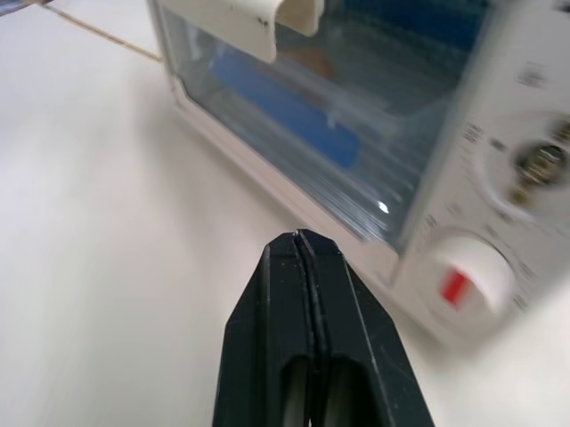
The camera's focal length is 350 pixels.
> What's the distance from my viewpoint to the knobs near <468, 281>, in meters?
0.138 meters
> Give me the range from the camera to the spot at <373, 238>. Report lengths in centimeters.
18.8 centimeters
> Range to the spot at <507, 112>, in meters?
0.108 meters
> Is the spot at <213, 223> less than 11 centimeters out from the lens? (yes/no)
no
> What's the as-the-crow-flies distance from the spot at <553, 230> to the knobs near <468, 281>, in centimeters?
3.7 centimeters
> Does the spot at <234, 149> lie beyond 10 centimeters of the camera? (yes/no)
yes
